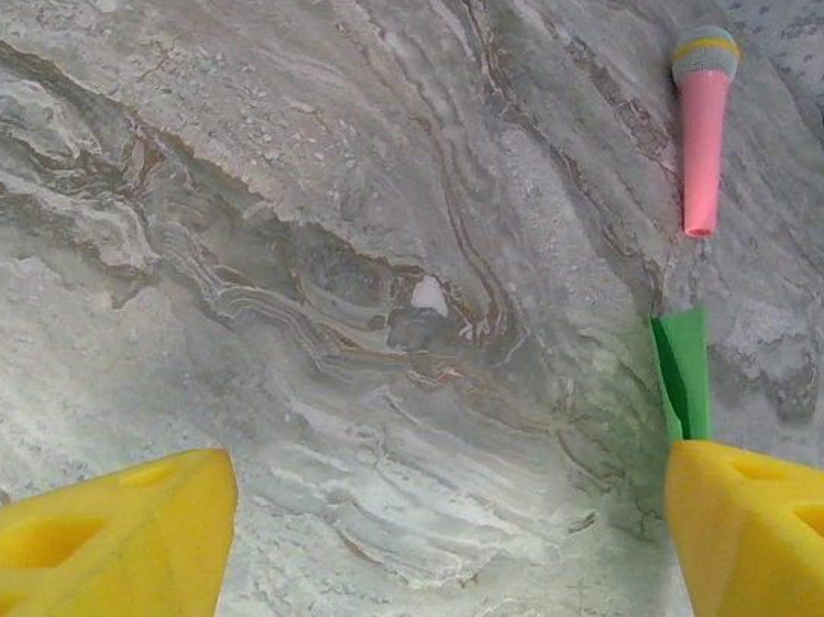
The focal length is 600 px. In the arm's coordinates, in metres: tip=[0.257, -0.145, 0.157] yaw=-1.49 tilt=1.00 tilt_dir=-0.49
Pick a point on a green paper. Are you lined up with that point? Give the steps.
Green paper: at (679, 332)
Spot straight below the gripper: (170, 471)
Offset right in the picture ≈ 0.300 m
Offset up in the picture ≈ 0.084 m
Picture right, in the arm's axes = (cos(yaw), sin(yaw)) = (cos(-1.49), sin(-1.49)) = (0.081, -0.997)
Picture up, in the arm's axes = (-sin(yaw), cos(yaw)) = (0.997, 0.081)
Move = offset right × picture right + offset up × picture up = 0.300 × (0.081, -0.997) + 0.084 × (0.997, 0.081) = (0.108, -0.292) m
Target = tip + move = (0.257, -0.145) + (0.108, -0.292) = (0.365, -0.437) m
Distance to move = √(0.108² + (-0.292)²) = 0.311 m
Lined up (within 0.02 m)? 0.311 ≥ 0.02, so no
